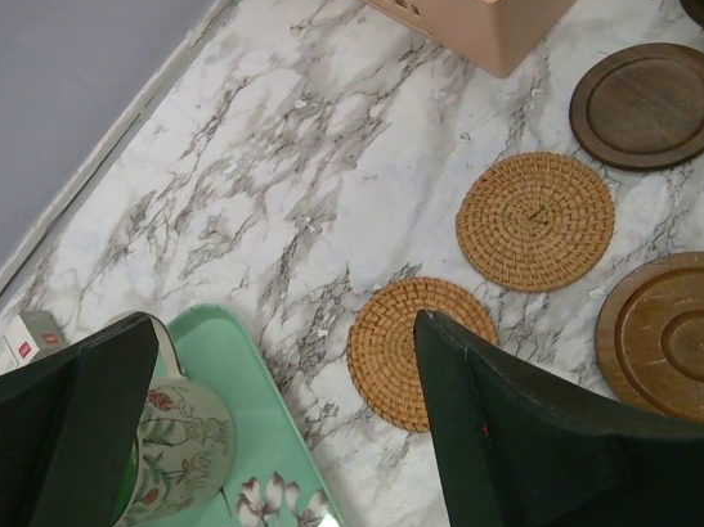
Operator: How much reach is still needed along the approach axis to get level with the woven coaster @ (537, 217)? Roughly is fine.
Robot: 16 cm
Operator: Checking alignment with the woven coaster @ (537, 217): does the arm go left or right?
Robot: right
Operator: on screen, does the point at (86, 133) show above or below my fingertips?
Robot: above
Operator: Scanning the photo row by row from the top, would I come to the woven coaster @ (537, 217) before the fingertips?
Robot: yes
